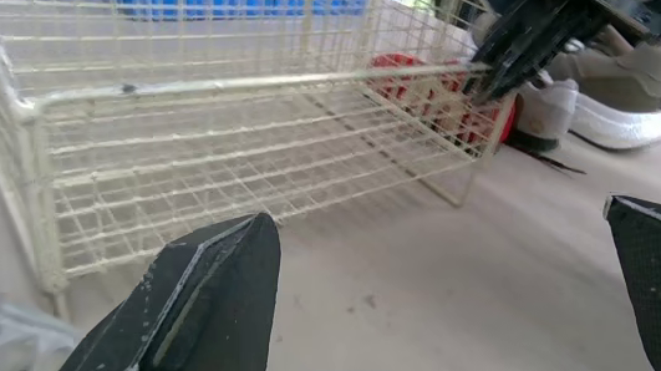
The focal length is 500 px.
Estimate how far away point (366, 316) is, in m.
0.225
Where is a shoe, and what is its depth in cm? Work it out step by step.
Location: (620, 115)
Edges: (608, 57), (617, 148)
Span in the image = √((617 − 608)² + (148 − 57)²) = 91 px
True span ≈ 9.2 cm
Depth = focal length × true span ÷ span in the image = 500 × 9.2 ÷ 91 = 50.5 cm
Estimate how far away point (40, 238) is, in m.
0.178
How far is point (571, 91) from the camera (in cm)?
45.0
